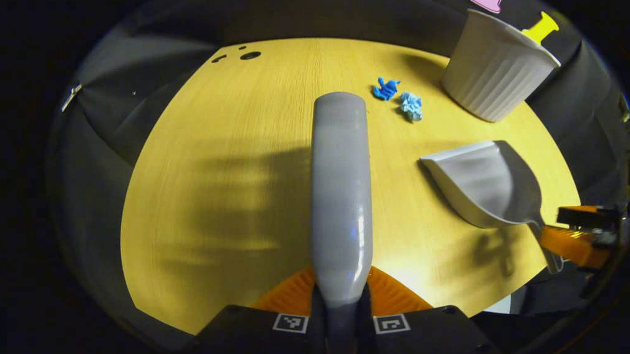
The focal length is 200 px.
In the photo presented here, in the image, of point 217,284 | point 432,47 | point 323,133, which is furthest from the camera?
point 432,47

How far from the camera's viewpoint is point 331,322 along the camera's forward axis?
0.286 feet

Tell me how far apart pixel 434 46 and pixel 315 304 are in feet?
2.399

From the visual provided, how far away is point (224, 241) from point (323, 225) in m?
0.149

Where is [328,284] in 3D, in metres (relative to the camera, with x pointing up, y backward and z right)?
(-0.070, -0.098, 0.006)

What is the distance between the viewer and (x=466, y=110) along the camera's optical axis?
303 millimetres

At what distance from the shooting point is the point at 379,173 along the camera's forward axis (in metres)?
0.232

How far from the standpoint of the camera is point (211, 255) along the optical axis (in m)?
0.188

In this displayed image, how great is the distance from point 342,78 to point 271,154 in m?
0.228

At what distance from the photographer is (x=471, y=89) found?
0.251 m

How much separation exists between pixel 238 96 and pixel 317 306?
36.8cm

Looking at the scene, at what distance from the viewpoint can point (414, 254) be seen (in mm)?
182

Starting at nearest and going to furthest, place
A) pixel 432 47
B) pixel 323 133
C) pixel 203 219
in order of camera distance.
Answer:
1. pixel 323 133
2. pixel 203 219
3. pixel 432 47

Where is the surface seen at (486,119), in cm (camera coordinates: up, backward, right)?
(14.1, -28.2, 35.2)

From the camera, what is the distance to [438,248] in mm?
183

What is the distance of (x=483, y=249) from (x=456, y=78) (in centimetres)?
35.1

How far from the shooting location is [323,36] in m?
0.452

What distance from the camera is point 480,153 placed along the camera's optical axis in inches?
9.30

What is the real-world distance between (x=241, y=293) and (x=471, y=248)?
0.280m

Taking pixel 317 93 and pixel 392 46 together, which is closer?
pixel 317 93

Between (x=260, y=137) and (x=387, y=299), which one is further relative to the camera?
(x=260, y=137)

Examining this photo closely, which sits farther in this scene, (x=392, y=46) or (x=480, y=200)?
(x=392, y=46)

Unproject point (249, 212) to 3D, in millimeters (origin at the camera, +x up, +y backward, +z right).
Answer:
(-45, -215, -76)
